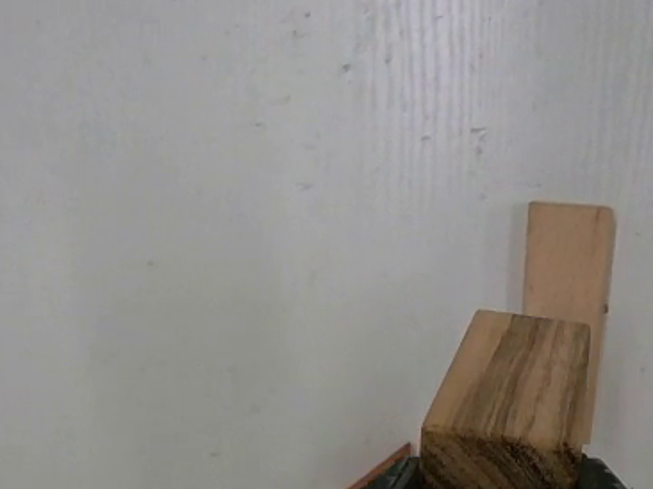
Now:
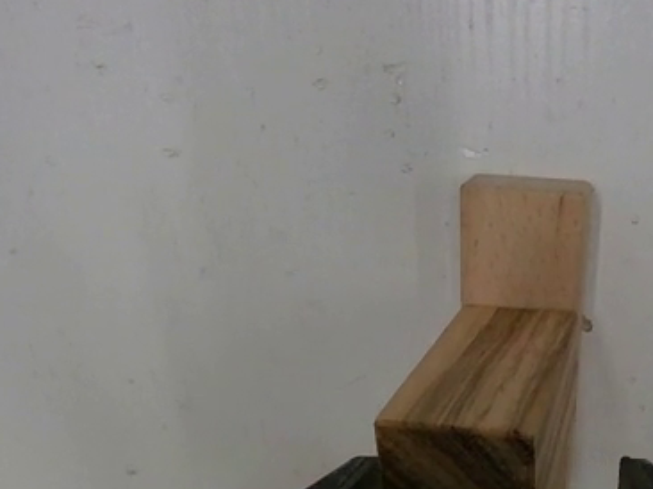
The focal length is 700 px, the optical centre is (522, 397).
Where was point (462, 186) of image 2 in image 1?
[524, 208]
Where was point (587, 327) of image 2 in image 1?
[603, 310]
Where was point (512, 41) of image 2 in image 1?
[560, 116]
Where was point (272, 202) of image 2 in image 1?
[377, 222]
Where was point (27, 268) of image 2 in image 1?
[160, 277]
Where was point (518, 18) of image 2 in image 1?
[564, 102]
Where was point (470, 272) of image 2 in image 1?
[531, 263]
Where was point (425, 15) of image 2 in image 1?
[503, 98]
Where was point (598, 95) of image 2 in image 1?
[615, 150]
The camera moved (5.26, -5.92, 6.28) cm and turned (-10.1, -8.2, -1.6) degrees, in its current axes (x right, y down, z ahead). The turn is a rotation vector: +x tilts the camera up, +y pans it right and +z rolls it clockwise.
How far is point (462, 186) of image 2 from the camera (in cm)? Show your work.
Match in image 1: (524, 208)
Lens distortion: small
Without the rotation = (524, 208) rotated by (10.1, 8.2, 1.6) degrees = (636, 66)
Shift in x = 636 - 462 = 174 px
Pixels from centre = 636 - 522 = 114 px
Depth = (focal length * move right - pixels from centre * move ahead) / shift = (700 * 5.26 - 114 * 6.28) / 174 = (3682 - 715.92) / 174 = 2966.08 / 174 = 17.0 cm
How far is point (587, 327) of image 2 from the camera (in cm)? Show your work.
Match in image 1: (603, 310)
Lens distortion: small
Without the rotation = (603, 310) rotated by (10.1, 8.2, 1.6) degrees = (717, 180)
Shift in y = 180 - 327 = -147 px
Pixels from centre = 180 - 397 = -217 px
Depth = (focal length * move down - pixels from centre * move ahead) / shift = (700 * (-5.92) - (-217) * 6.28) / (-147) = (-4144 - (-1362.76)) / (-147) = -2781.24 / (-147) = 18.9 cm
